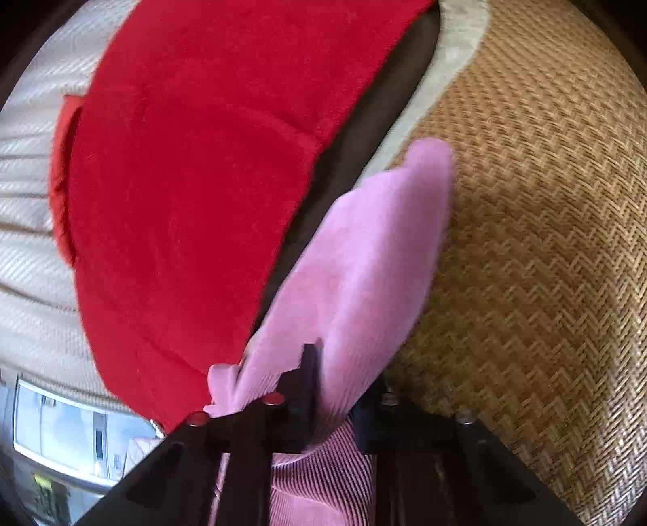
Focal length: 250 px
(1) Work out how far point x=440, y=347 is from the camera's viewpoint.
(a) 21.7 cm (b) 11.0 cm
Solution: b
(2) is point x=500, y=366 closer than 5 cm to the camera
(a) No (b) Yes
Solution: a
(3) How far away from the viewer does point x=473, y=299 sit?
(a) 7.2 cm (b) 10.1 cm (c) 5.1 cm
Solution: b
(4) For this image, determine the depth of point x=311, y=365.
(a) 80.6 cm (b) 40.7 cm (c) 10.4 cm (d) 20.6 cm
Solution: c
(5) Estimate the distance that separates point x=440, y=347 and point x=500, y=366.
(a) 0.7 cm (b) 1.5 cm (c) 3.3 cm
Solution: c
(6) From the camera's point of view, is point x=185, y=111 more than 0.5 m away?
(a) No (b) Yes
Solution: a
